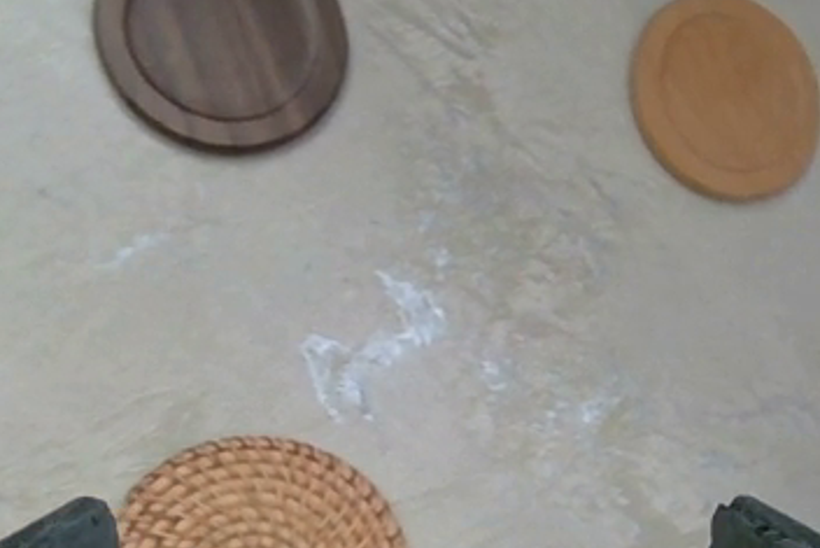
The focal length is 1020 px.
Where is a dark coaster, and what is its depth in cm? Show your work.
Location: (222, 45)
Opposite edges: (96, 32), (345, 32)
Size in pixels = 345 - 96 = 249 px
True size ≈ 8.9 cm
Distance = focal length × true size / size in pixels = 1020 × 8.9 / 249 = 36.5 cm
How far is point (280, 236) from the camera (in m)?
0.364
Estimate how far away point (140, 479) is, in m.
0.340
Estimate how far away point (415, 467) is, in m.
0.369
